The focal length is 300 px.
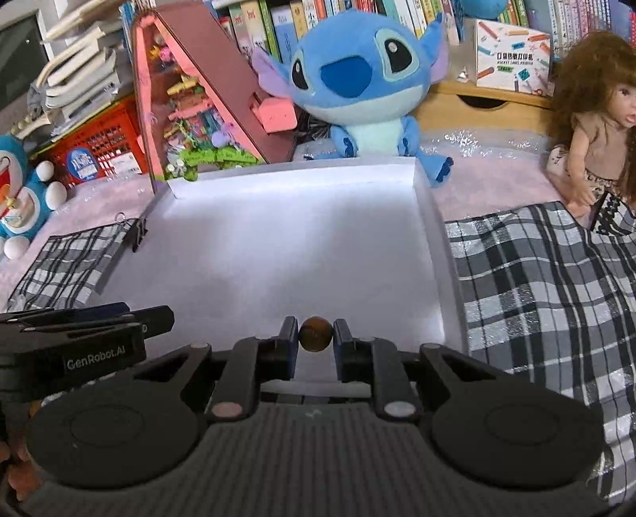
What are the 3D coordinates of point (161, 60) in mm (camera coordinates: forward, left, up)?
(230, 160, 202)

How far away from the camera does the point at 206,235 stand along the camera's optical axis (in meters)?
0.284

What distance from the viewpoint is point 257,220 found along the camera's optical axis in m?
0.287

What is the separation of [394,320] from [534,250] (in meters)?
0.135

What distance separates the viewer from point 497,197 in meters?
0.265

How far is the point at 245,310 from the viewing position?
0.722 feet

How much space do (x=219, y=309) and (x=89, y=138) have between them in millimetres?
432

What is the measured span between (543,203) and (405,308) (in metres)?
0.194

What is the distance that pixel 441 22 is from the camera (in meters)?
0.229

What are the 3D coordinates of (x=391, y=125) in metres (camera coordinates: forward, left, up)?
(0.268, -0.075, 0.127)

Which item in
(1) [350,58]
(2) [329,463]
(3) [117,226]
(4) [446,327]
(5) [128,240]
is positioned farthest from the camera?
(3) [117,226]

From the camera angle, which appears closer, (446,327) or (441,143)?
(446,327)

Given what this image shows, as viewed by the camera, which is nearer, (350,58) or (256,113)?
(350,58)

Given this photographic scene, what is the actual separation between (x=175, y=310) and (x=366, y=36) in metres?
0.285

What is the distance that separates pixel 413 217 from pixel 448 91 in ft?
0.631

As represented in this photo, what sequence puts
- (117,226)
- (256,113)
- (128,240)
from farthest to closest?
1. (117,226)
2. (256,113)
3. (128,240)

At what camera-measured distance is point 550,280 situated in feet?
0.587

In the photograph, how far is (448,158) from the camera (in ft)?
0.888

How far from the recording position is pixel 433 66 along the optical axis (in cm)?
24.1

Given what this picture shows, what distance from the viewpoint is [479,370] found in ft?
0.223

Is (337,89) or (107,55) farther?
(107,55)

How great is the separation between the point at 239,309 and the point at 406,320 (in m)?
0.124

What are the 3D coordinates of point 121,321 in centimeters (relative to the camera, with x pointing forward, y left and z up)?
(12.5, 9.9, -3.4)
